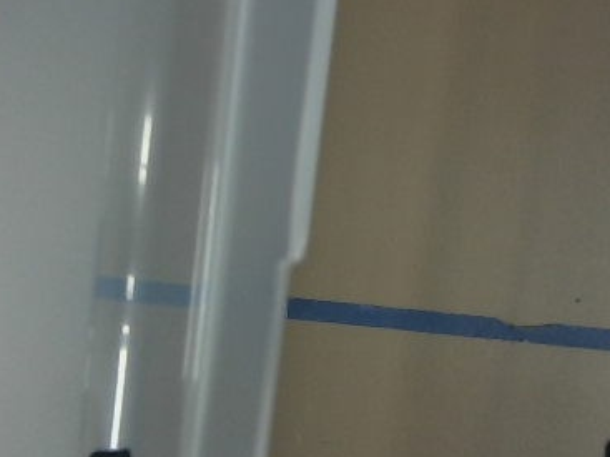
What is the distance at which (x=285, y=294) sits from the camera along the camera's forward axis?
1.119 ft

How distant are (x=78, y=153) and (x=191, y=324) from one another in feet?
0.29

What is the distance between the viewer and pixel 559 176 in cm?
33.6

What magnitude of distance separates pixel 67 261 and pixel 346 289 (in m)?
0.12

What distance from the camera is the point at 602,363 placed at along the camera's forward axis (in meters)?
0.35

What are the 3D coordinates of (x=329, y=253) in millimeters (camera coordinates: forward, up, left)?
(338, -11, -11)

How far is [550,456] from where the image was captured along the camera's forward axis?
1.183ft

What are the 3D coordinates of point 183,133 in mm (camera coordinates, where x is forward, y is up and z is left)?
(326, 40, 51)

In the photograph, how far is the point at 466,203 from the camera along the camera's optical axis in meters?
0.34

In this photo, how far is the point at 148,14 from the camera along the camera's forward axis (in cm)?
31.5

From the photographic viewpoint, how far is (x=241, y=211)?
33.3 cm

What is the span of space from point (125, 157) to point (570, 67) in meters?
0.19

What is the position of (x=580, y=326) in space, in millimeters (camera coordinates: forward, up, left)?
(349, -44, -124)

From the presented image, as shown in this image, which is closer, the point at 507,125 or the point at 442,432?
the point at 507,125

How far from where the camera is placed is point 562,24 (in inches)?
12.70

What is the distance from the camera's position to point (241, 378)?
34.8 centimetres

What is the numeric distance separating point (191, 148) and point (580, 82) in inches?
6.64

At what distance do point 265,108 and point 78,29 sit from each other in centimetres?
8.3

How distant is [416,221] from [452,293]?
3.6cm

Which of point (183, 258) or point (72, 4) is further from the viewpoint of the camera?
point (183, 258)
